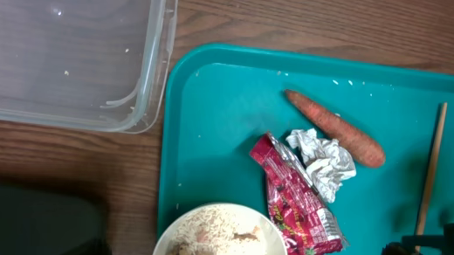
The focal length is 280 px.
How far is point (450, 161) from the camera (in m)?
0.33
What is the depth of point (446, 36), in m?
0.32
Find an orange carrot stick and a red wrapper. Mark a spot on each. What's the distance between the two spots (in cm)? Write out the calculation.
Orange carrot stick: at (361, 146), depth ≈ 27.9 cm
Red wrapper: at (301, 216), depth ≈ 26.8 cm
Gap in the image plane ≈ 9.0 cm
Depth gap = 27.9 - 26.8 = 1.1 cm
Total distance = √(gap in the image plane² + depth gap²) = √(9.0² + 1.1²) = 9.1 cm
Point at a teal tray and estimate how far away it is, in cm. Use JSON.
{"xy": [227, 104], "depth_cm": 27.8}
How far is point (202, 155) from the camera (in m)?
0.28
